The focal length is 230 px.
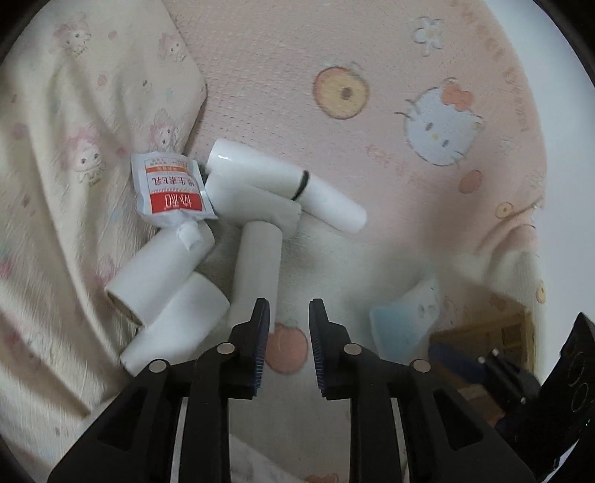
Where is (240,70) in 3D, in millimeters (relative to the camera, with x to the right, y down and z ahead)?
(-60, -194, 191)

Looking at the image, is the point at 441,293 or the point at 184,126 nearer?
the point at 184,126

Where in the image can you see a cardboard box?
[490,330]

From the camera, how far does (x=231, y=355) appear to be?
0.07m

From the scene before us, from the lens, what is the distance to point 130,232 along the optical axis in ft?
0.45

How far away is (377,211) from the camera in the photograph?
36.8 cm

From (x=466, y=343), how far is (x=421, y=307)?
0.394 ft

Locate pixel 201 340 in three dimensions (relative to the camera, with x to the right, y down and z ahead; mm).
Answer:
(-79, 79, 171)

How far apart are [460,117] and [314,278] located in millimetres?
364

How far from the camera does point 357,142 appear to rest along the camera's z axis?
0.28 meters

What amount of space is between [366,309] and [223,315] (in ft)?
0.65

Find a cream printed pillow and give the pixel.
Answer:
(74,111)

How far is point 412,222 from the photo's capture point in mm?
407

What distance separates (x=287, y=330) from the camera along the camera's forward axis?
0.24 meters

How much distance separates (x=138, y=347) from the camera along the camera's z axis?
0.13m

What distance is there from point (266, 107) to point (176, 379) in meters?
0.27

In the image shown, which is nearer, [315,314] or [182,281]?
[315,314]

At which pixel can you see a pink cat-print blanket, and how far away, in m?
(372, 73), 0.211 m

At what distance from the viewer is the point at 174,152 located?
6.54 inches

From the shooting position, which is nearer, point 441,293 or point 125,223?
point 125,223
